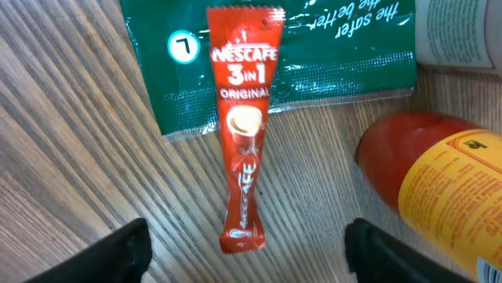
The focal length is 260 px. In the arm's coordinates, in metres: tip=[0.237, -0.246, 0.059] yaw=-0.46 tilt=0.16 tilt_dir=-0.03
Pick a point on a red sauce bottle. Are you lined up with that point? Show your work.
Red sauce bottle: at (439, 173)
Where the gripper would land: (236, 167)
Offset right in the image ≈ 0.083 m
Offset up in the image ≈ 0.014 m (as if seen from straight overhead; perspective puts the point's pixel below the landing spot)
Image right, in the arm's axes = (cos(yaw), sin(yaw)) = (cos(-0.46), sin(-0.46)) = (0.896, -0.444)
Image up, in the arm's axes = (-sin(yaw), cos(yaw)) = (0.444, 0.896)
Move = offset right * image right + offset up * image up = 0.083 * (0.896, -0.444) + 0.014 * (0.444, 0.896) = (0.081, -0.024) m
Goal = tip + move = (0.237, -0.246) + (0.081, -0.024) = (0.318, -0.270) m
Distance to move = sqrt(0.081^2 + (-0.024)^2) = 0.084 m
Lined up (within 0.02 m)? 0.084 >= 0.02, so no
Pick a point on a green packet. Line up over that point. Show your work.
Green packet: at (290, 63)
Where the gripper would land: (236, 167)
Offset right in the image ≈ 0.028 m
Offset up in the image ≈ 0.055 m
Image right, in the arm's axes = (cos(yaw), sin(yaw)) = (cos(-0.46), sin(-0.46)) = (0.896, -0.444)
Image up, in the arm's axes = (-sin(yaw), cos(yaw)) = (0.444, 0.896)
Move = offset right * image right + offset up * image up = 0.028 * (0.896, -0.444) + 0.055 * (0.444, 0.896) = (0.050, 0.037) m
Goal = tip + move = (0.237, -0.246) + (0.050, 0.037) = (0.287, -0.209) m
Distance to move = sqrt(0.050^2 + 0.037^2) = 0.062 m
Already lined up (within 0.02 m)? 0.062 >= 0.02, so no
